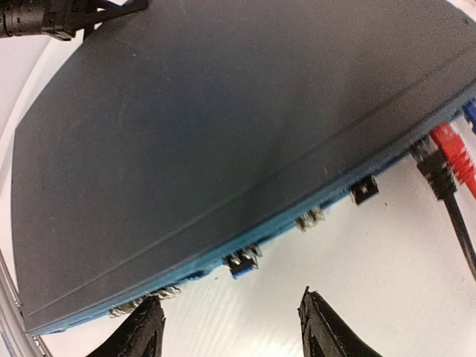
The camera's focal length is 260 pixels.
Is the gripper's left side, from the camera's view, the side facing the black plug at <437, 172>?
A) no B) yes
=> A
Suppose someone nudged the red plug at <453, 147> farther from the gripper. In the camera's view, would it shift right or left?
A) right B) left
=> A
